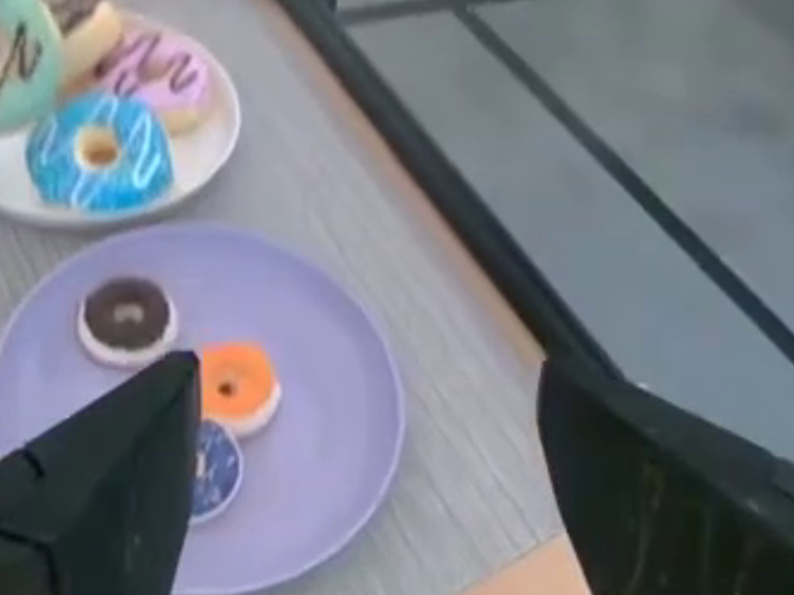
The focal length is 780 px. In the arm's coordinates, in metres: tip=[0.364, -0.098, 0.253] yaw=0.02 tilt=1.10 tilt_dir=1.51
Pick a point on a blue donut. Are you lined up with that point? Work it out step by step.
Blue donut: at (101, 149)
Spot straight below the gripper: below the picture
Gap right in the picture ~ -0.093 m
Gap up in the picture ~ 0.294 m
Picture right, in the arm's axes = (cos(yaw), sin(yaw)) = (cos(0.02), sin(0.02)) = (1.000, 0.020)
Picture up, in the arm's axes = (-sin(yaw), cos(yaw)) = (-0.020, 1.000)
Move = gap right * picture right + gap up * picture up = -0.093 * (1.000, 0.020) + 0.294 * (-0.020, 1.000) = (-0.099, 0.292) m
Target = tip + move = (0.364, -0.098) + (-0.099, 0.292) = (0.265, 0.194) m
Length of the move = sqrt((-0.099)**2 + 0.292**2) = 0.308 m
Lined up (within 0.02 m)? 0.308 >= 0.02, so no
